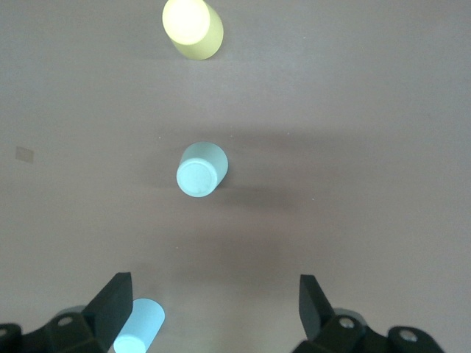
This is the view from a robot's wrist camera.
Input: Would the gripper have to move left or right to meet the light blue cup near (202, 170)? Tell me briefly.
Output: Left!
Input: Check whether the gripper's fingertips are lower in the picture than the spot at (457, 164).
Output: Yes.
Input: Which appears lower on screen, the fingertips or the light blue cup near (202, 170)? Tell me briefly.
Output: The fingertips are lower in the picture.
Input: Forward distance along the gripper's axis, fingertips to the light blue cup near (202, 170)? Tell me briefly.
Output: 0.229 m forward.
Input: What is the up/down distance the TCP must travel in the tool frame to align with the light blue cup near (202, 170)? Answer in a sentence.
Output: Move 0.043 m up.
